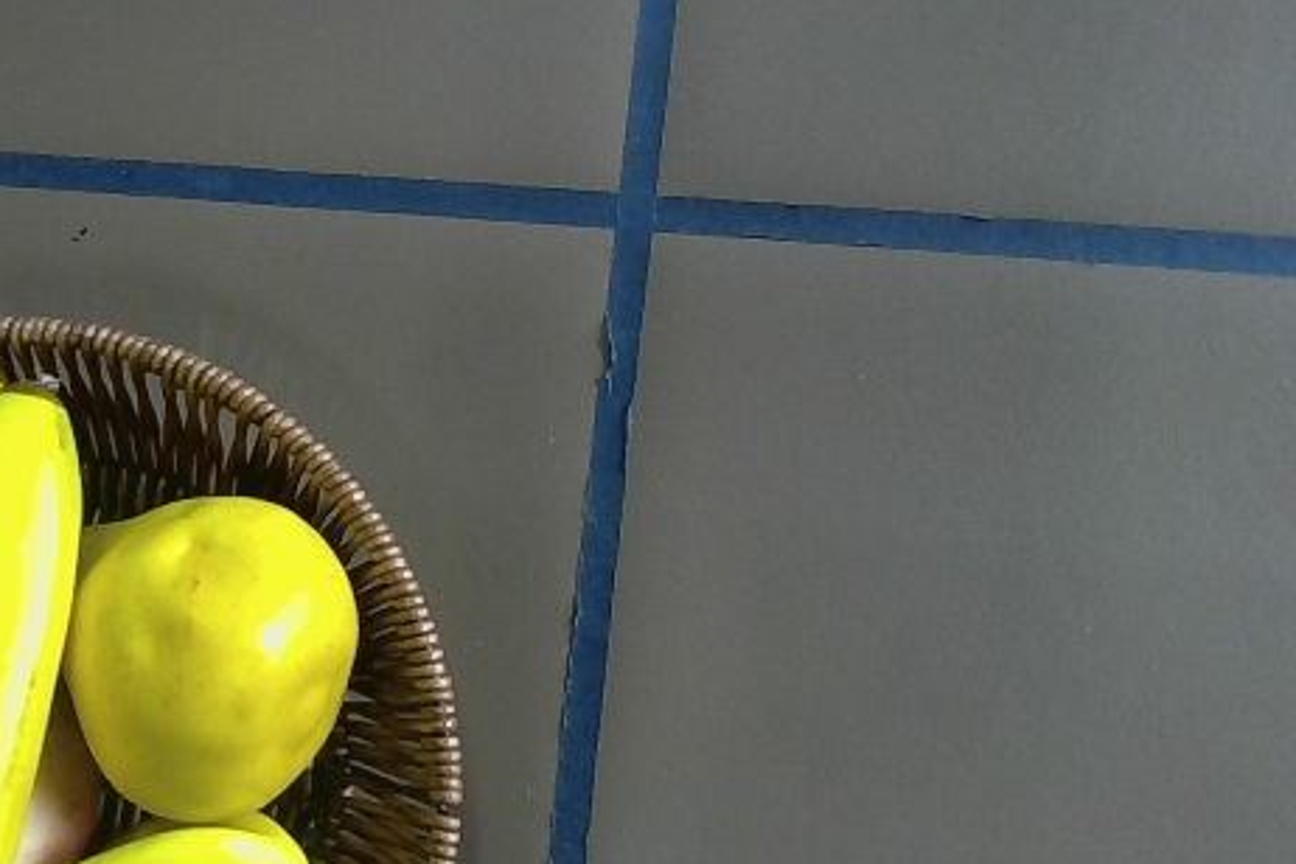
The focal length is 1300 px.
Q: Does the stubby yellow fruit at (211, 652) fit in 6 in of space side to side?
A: yes
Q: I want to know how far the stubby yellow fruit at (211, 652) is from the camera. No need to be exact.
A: Estimated at 28 cm.
